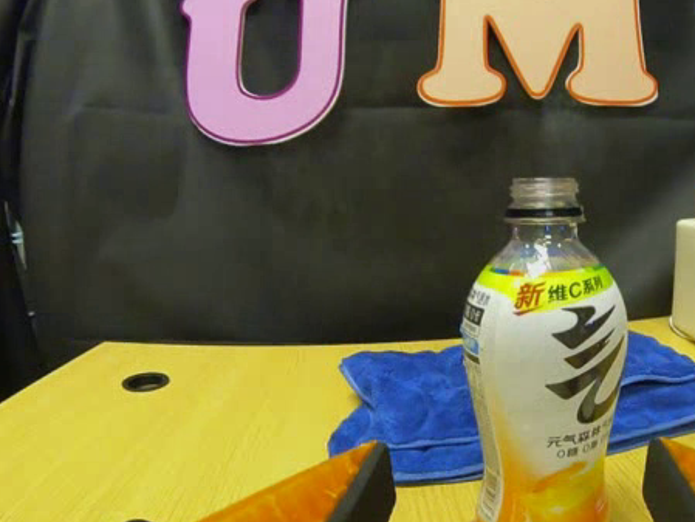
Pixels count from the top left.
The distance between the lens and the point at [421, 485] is 0.291 meters.
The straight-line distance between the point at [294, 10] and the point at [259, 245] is 0.370 meters.
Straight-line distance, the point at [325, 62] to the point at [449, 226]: 0.301 meters.
